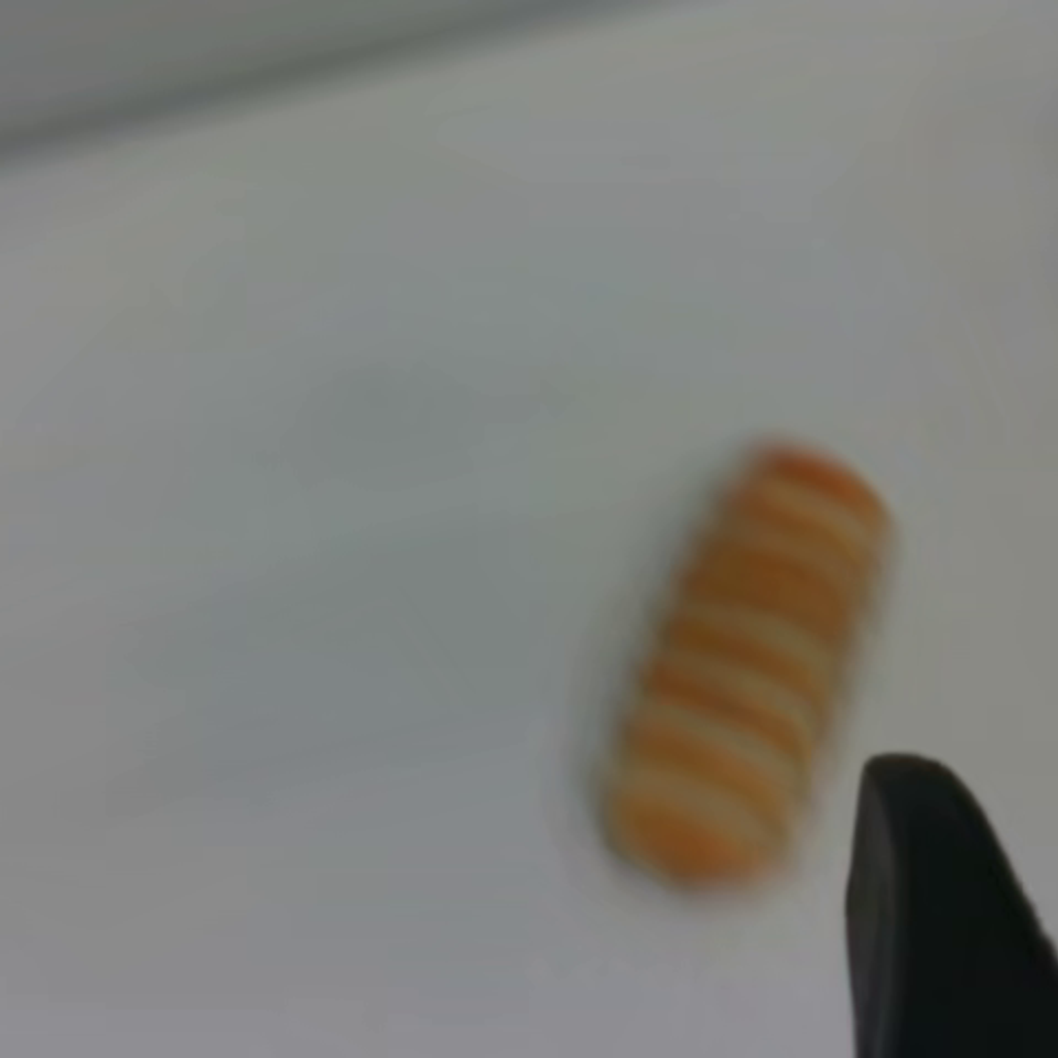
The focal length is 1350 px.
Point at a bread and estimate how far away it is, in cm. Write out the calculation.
Pixel: (748, 664)
Edges: (672, 883), (817, 455)
Apparent size = √((817 - 672)² + (883 - 455)²) = 452 px
True size ≈ 14.7 cm
Distance from the camera = focal length × true size / apparent size = 1350 × 14.7 / 452 = 43.9 cm
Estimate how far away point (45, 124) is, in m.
0.586
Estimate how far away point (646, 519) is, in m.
0.482
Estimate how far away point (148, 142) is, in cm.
58.1
